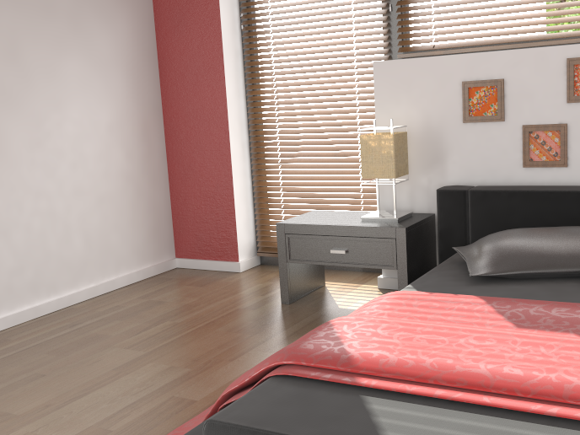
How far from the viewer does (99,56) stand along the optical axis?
4244mm

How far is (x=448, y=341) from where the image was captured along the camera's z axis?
6.76 feet

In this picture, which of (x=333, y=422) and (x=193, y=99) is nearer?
(x=333, y=422)

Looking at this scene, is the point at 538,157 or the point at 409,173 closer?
the point at 538,157

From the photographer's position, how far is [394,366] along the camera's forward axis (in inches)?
75.3

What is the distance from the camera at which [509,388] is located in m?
1.75

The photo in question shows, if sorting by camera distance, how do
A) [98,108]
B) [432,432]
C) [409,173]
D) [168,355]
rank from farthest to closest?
1. [98,108]
2. [409,173]
3. [168,355]
4. [432,432]

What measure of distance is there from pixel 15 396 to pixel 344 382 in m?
1.51

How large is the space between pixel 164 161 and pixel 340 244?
1611 millimetres

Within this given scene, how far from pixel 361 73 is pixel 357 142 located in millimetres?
384

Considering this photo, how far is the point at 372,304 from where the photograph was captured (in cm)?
256

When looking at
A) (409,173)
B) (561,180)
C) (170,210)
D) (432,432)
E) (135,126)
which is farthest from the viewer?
(170,210)

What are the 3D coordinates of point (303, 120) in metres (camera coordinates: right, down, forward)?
(0.08, -0.58, 4.43)

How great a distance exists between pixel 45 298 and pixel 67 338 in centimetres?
54

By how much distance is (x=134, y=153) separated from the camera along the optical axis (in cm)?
451

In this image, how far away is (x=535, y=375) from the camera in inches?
69.9

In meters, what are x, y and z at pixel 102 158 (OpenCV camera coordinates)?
(-1.07, -0.34, 4.28)

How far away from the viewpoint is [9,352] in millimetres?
3342

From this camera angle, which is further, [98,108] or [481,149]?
[98,108]

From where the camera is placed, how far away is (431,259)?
3.74 meters

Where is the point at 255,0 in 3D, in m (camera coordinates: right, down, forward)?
(-0.21, -1.31, 4.52)

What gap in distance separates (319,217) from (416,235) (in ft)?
1.87

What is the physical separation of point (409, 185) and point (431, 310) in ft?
4.99
